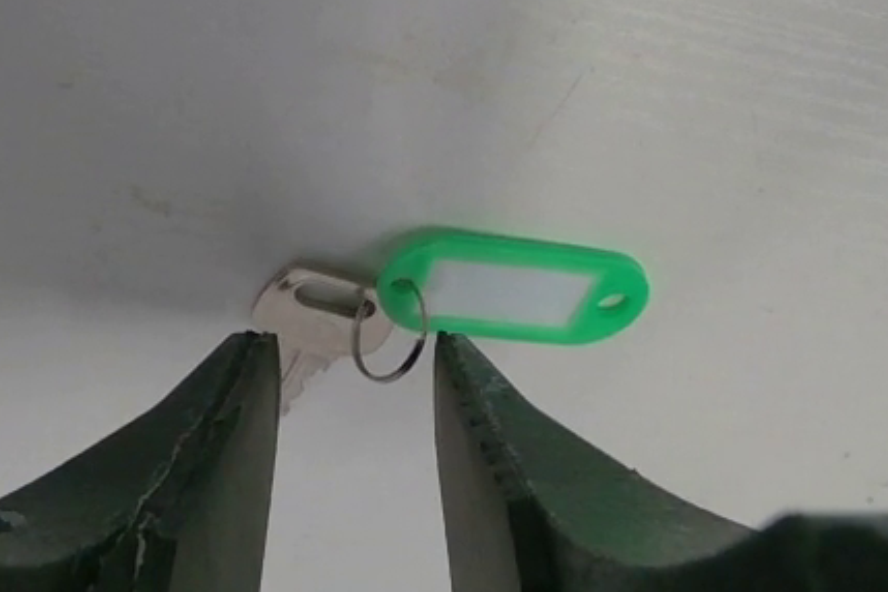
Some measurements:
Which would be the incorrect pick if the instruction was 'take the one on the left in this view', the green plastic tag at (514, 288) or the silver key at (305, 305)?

the green plastic tag

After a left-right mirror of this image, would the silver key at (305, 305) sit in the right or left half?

right

